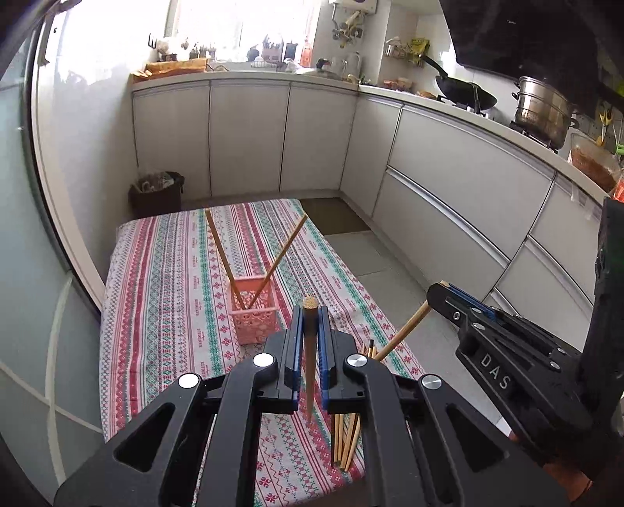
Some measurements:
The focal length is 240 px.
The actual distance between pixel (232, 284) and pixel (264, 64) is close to 1544 mm.
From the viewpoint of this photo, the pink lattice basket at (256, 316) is 357 mm away.
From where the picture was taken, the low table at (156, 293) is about 445 mm away.
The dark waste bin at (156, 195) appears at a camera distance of 858 mm.
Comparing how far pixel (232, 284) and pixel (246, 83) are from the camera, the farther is pixel (246, 83).
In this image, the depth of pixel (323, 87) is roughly 1063 mm.
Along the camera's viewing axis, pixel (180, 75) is 754 mm out.
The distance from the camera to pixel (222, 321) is 431 mm.
